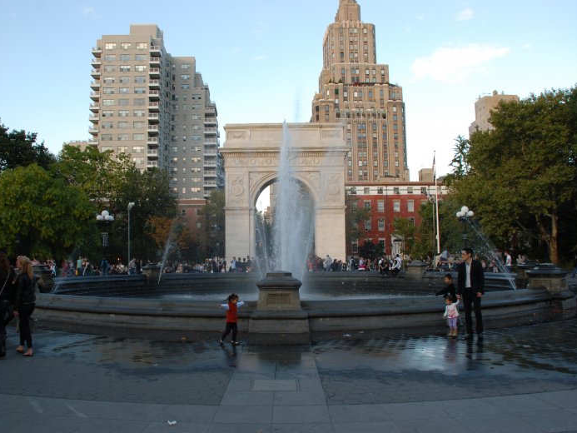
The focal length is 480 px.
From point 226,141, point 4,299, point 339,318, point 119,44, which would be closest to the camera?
point 4,299

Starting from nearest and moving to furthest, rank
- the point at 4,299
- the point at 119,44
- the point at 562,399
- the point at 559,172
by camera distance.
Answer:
the point at 562,399 < the point at 4,299 < the point at 559,172 < the point at 119,44

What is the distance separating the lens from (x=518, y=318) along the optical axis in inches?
428

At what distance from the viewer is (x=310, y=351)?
7.69 meters

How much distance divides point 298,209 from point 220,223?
14.6m

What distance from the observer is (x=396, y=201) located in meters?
74.8

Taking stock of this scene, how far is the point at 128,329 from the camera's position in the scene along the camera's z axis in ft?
30.8

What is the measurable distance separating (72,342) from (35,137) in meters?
40.4

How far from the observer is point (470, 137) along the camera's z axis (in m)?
42.3

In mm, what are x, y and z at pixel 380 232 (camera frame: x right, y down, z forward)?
(14093, 2484, 74408)

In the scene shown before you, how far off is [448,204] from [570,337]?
129ft

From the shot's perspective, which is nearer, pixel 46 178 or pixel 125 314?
pixel 125 314

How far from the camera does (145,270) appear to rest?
2145 cm

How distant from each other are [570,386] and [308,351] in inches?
140

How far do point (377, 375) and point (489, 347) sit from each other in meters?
2.82

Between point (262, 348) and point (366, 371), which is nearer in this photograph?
point (366, 371)

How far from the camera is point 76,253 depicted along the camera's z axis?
133ft

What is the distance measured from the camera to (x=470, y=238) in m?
43.0

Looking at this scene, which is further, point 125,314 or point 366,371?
point 125,314

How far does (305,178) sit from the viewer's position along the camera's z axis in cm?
4218

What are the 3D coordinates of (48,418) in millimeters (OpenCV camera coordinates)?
(-2342, 1972, 4671)

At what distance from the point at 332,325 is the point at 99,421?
16.8 ft

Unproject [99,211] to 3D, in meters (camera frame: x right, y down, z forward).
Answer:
(-19.21, -0.55, 48.72)
